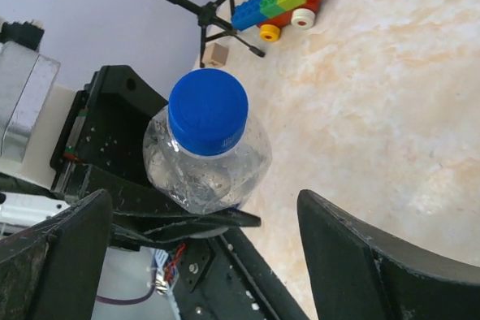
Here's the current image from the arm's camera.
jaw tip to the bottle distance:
3.5 cm.
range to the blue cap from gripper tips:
4.5 cm.
